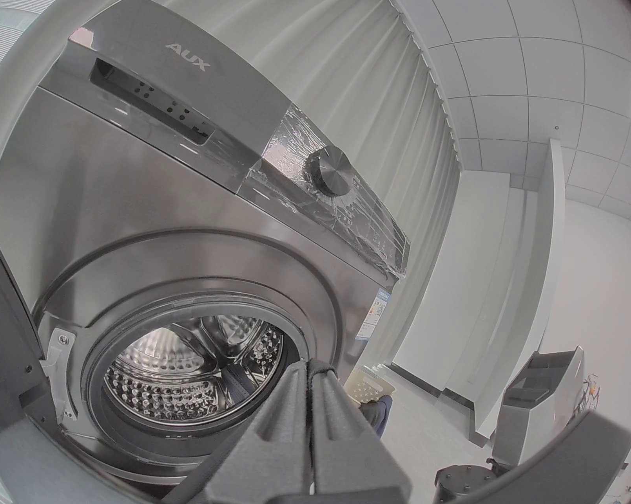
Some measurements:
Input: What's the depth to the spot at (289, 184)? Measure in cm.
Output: about 19.3 cm
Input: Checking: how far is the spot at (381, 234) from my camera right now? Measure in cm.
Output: about 32.4 cm
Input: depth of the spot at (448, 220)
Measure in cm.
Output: about 235.8 cm
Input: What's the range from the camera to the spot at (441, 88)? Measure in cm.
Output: about 153.3 cm
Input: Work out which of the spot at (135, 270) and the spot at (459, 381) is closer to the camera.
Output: the spot at (135, 270)
